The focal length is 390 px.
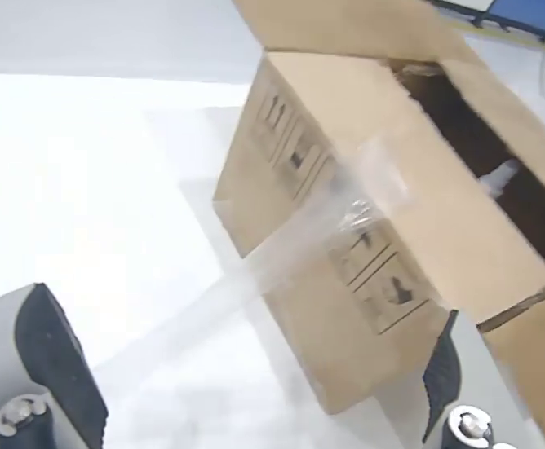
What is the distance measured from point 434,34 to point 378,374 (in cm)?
37.1

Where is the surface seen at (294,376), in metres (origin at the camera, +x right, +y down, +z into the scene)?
(0.020, 0.127, 0.315)

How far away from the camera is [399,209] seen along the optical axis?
23.1 cm

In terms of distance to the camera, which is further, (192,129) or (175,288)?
(192,129)

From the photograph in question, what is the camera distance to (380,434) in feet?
1.006

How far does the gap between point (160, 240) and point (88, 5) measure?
1812mm

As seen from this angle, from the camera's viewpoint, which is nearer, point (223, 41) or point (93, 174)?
point (93, 174)

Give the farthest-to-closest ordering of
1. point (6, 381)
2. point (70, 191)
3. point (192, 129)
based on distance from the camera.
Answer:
point (192, 129) → point (70, 191) → point (6, 381)

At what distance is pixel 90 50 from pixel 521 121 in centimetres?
160.0

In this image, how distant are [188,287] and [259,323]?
7.1 cm

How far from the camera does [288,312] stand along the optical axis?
0.324 m

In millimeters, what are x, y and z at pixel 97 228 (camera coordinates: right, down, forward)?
(-156, 3, 345)

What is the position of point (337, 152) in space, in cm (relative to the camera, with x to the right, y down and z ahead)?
(3.9, -4.3, 25.1)

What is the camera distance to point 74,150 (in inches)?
15.48

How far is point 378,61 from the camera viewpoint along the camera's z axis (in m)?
0.358

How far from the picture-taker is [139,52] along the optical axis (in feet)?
5.494

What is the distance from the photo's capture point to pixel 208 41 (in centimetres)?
193.4

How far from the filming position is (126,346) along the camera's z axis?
0.284m

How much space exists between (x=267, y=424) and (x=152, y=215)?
22.0 cm

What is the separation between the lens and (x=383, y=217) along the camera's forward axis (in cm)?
22.5

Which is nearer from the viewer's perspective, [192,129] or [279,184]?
[279,184]

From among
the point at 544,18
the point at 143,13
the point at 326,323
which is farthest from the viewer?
the point at 544,18

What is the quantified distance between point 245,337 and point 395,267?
151 millimetres
